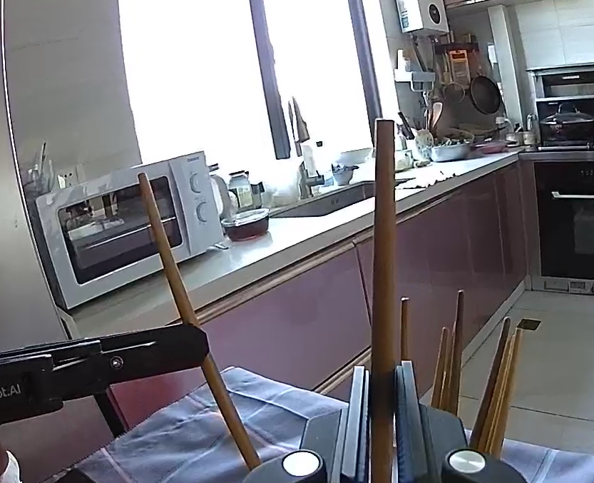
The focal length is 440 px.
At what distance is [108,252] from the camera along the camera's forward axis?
921 mm

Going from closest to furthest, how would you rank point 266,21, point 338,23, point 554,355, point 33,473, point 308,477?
1. point 308,477
2. point 33,473
3. point 554,355
4. point 266,21
5. point 338,23

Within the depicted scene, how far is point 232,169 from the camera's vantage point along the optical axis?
5.654 feet

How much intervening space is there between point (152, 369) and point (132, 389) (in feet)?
2.175

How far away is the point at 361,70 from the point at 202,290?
1876mm

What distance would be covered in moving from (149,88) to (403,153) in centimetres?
124.2

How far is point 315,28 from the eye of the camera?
80.84 inches

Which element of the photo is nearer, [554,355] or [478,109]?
[554,355]

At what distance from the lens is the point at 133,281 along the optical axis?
100.7 centimetres

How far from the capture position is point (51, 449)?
0.543 metres

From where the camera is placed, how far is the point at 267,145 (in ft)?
6.110

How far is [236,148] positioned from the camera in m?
1.745

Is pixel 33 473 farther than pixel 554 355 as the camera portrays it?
No

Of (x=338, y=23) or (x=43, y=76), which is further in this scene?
(x=338, y=23)

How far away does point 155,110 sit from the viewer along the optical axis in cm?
146.9

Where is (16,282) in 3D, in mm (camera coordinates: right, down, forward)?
(-400, 47, 524)

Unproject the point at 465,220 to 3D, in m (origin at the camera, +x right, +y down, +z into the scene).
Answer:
(0.666, -0.088, 1.653)

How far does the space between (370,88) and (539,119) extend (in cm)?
105.0

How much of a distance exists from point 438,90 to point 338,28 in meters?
0.719

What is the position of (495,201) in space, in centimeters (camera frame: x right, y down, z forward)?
(90.6, -19.6, 186.9)

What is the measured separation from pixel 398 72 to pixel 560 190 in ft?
3.515

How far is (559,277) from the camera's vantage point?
2075mm

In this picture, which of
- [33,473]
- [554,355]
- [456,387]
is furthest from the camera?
[554,355]
